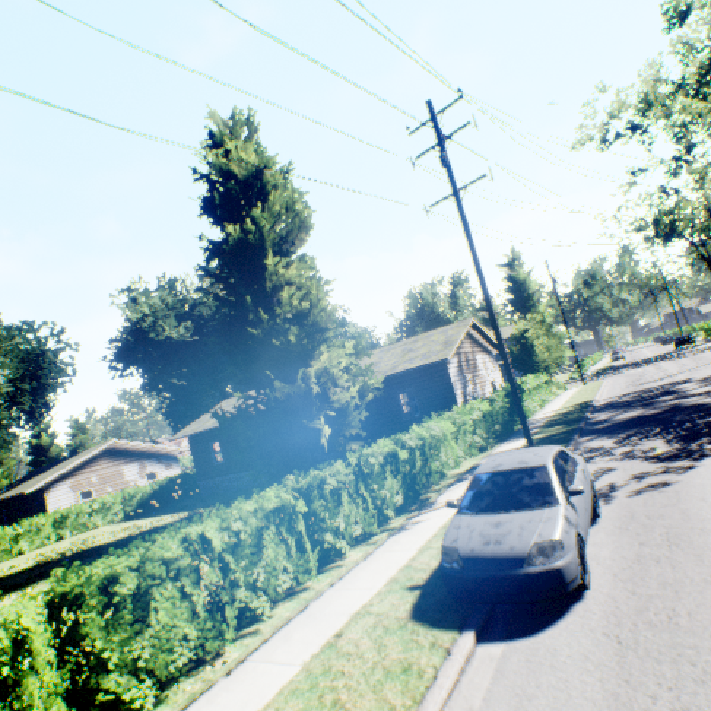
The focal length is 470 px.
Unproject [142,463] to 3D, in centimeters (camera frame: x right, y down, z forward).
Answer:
(-1743, 885, 3724)

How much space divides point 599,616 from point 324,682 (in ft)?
11.4

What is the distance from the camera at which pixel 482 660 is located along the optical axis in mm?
5429

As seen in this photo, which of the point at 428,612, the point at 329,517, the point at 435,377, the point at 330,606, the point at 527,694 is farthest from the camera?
the point at 435,377

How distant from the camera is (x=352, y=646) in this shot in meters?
6.27

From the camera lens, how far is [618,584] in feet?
21.0

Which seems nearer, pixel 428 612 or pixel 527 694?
pixel 527 694

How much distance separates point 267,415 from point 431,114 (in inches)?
616

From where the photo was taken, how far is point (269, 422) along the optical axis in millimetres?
22078

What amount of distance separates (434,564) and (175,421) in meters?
51.1

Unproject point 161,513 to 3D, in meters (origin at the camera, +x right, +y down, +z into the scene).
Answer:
(-12.57, 10.20, 29.39)

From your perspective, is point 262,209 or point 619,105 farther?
point 619,105

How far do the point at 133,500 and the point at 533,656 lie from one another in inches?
1304

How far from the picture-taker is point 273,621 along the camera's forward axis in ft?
26.3

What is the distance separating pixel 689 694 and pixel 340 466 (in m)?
8.00

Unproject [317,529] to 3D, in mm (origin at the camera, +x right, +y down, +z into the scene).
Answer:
(-856, 3843, 10149)

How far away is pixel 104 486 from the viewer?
114 feet

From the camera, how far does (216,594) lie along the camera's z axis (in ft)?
28.7

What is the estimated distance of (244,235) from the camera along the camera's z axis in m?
24.1

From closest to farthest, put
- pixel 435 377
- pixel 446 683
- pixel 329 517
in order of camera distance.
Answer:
pixel 446 683, pixel 329 517, pixel 435 377

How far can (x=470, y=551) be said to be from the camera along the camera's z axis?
655 centimetres

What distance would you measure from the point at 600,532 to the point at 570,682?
429 cm

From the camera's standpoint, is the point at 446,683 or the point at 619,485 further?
the point at 619,485
